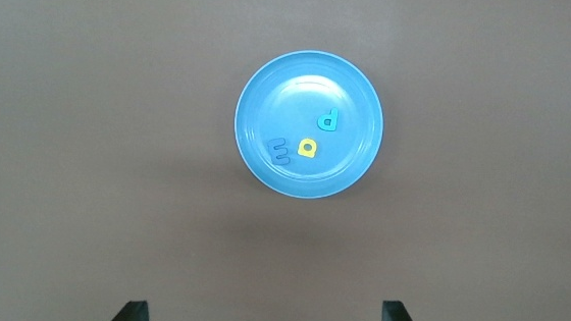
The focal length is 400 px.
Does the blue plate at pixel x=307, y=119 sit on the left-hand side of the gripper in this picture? no
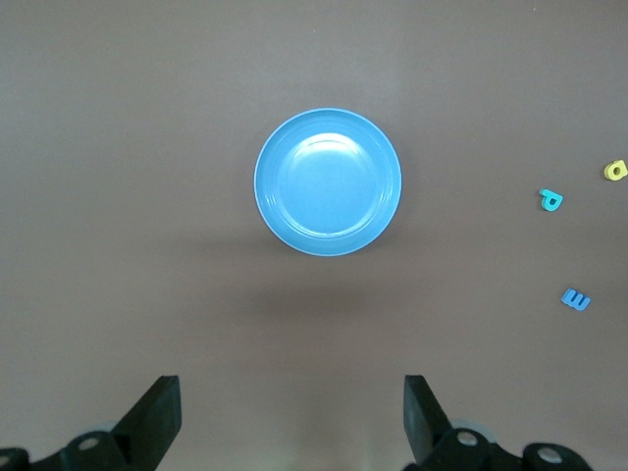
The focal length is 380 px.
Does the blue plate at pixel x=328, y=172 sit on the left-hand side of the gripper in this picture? no
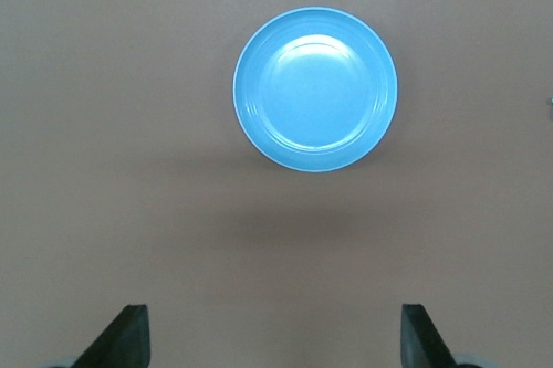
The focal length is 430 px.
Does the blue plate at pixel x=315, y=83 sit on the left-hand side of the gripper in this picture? no
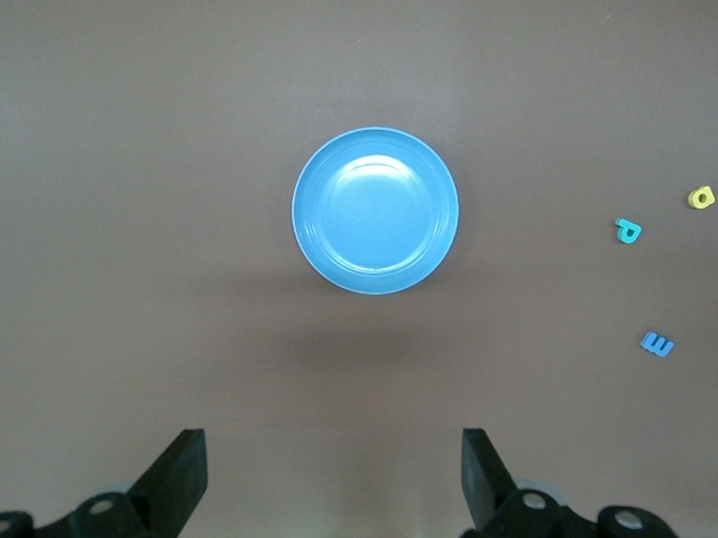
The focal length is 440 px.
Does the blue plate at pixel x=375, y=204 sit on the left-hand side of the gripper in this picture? no
